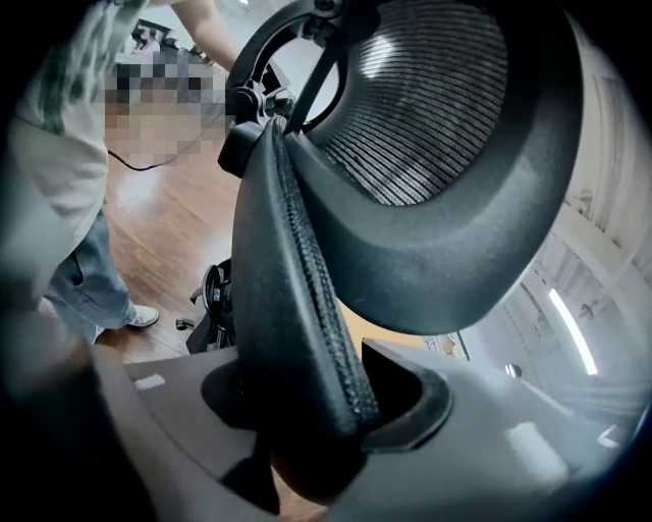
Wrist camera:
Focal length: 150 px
Operator: Give the 3D distance separating the spot at (231, 211) and the spot at (218, 241). Measure in m. No need to be exact.
Robot: 0.44 meters.
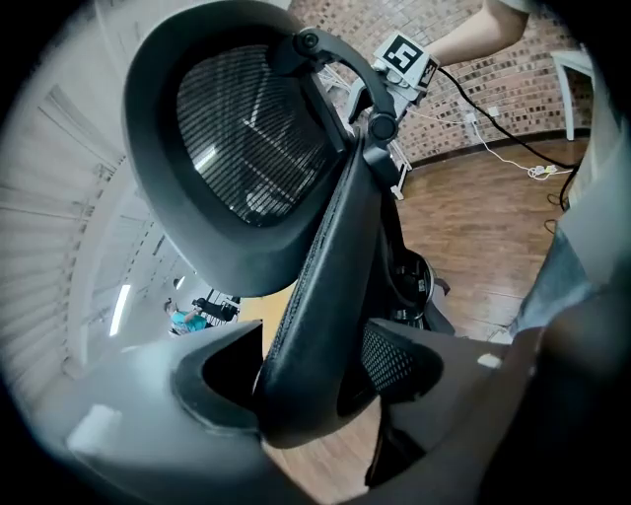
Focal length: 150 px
Operator: Give the 3D distance separating the spot at (433, 237) and the spot at (444, 223). Measure in m. No need to be exact.
Robot: 0.16 meters.
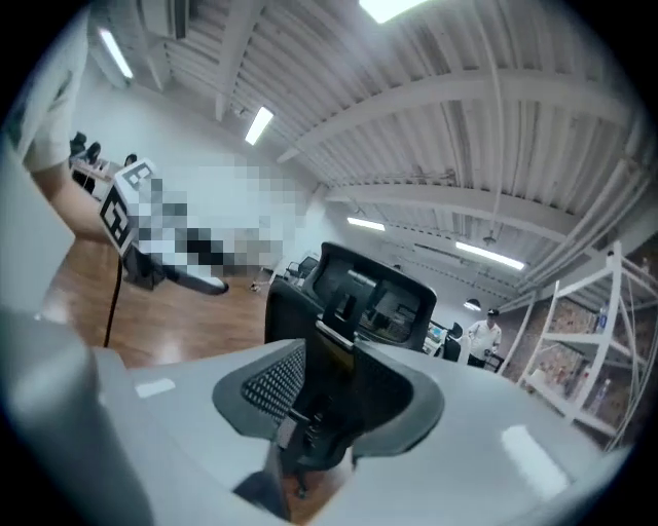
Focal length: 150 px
Operator: Give the 3D distance separating the spot at (311, 157) and the spot at (227, 175). Measure in m. No need to be exact.
Robot: 1.91 meters.
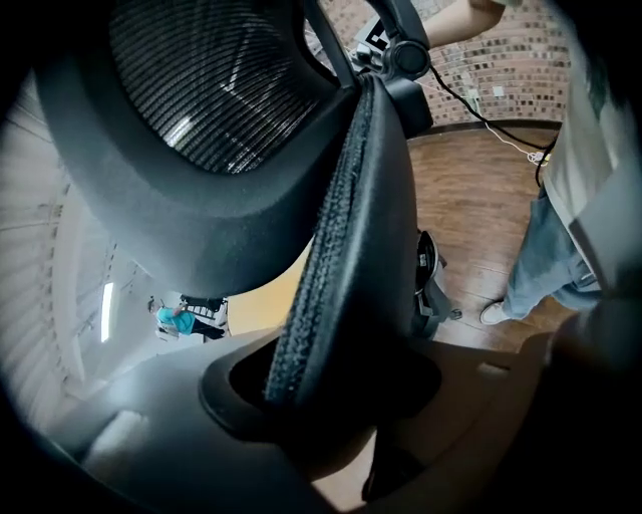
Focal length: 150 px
Operator: Give the 3D distance separating the spot at (433, 145) and the spot at (446, 159). Measure in m. No need to be exact.
Robot: 0.32 meters.
